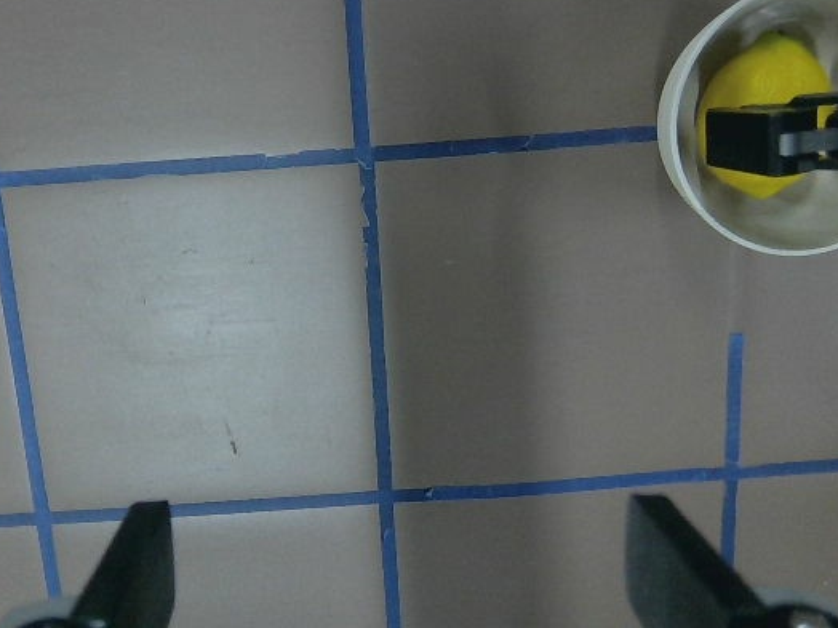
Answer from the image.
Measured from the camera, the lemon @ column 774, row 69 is 41.0 centimetres away.
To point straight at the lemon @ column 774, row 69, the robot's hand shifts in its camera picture up.
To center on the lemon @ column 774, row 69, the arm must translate right.
